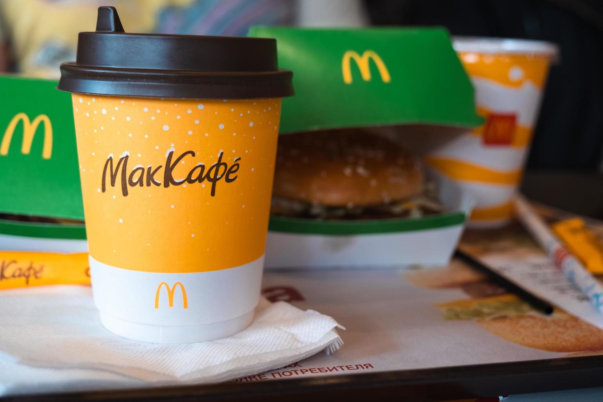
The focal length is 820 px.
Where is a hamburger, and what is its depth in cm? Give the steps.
Position in the image: (348, 177)
Edge pixels: (275, 170), (428, 187)
Size in the image = √((428 − 275)² + (187 − 170)²) = 154 px
True size ≈ 8.4 cm
Depth = focal length × true size / size in the image = 820 × 8.4 / 154 = 44.7 cm
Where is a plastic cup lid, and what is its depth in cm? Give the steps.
Position in the image: (173, 64)
Edge pixels: (61, 64), (292, 73)
Size in the image = √((292 − 61)² + (73 − 64)²) = 231 px
True size ≈ 8.5 cm
Depth = focal length × true size / size in the image = 820 × 8.5 / 231 = 30.2 cm
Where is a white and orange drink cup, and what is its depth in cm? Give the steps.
Position in the image: (174, 176)
Edge pixels: (169, 36), (181, 342)
Size in the image = √((181 − 169)² + (342 − 36)²) = 306 px
True size ≈ 11.7 cm
Depth = focal length × true size / size in the image = 820 × 11.7 / 306 = 31.4 cm
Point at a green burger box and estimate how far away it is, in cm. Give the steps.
Position in the image: (371, 101)
Edge pixels: (367, 266), (374, 29)
Size in the image = √((374 − 367)² + (266 − 29)²) = 237 px
True size ≈ 12.2 cm
Depth = focal length × true size / size in the image = 820 × 12.2 / 237 = 42.2 cm
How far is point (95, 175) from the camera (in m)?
0.314
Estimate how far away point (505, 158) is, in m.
0.511
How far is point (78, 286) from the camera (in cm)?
37.1
